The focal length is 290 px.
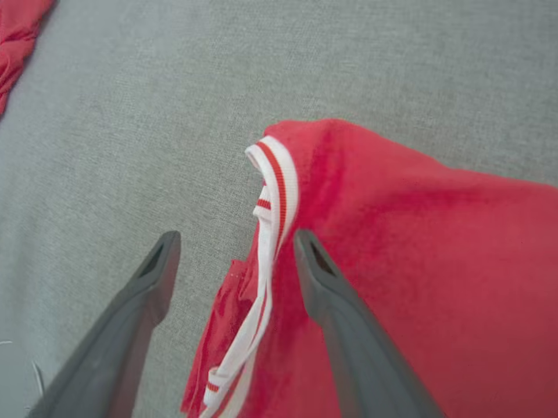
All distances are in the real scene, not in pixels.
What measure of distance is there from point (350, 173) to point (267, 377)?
0.10m

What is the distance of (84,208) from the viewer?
0.649ft

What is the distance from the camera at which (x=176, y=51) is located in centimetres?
21.7

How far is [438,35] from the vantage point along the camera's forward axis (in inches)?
6.74

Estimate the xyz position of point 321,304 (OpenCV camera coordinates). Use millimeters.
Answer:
(12, 28, 83)

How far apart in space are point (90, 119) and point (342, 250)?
0.731 ft

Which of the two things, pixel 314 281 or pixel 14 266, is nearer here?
pixel 314 281

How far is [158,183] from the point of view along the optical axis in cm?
18.4

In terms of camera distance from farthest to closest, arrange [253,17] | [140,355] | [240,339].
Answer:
1. [253,17]
2. [240,339]
3. [140,355]

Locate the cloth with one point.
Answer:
[456, 260]

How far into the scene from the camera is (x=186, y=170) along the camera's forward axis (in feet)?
0.59

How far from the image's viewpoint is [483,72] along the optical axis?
0.16 meters

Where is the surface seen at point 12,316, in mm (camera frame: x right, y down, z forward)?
(-217, 88, 199)

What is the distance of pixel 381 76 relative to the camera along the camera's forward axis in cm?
17.0

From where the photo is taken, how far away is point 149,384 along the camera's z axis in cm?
15.5

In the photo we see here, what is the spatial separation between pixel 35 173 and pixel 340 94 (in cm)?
25.4

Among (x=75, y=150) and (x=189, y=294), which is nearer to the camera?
(x=189, y=294)

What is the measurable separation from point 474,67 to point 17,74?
40.4 centimetres
